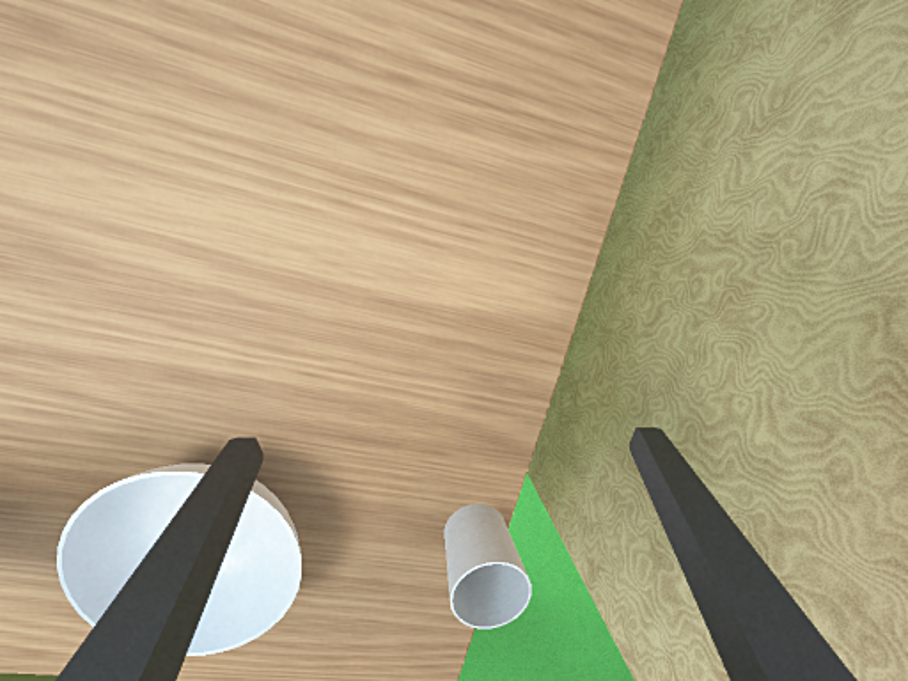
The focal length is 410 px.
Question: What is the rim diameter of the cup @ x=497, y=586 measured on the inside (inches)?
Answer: 2.4

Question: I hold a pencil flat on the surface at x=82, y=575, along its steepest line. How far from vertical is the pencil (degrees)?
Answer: 19

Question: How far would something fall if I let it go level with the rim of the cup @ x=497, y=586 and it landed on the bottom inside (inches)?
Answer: 2.6

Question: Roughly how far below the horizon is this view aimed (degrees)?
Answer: 73

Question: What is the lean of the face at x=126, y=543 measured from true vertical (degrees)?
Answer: 41

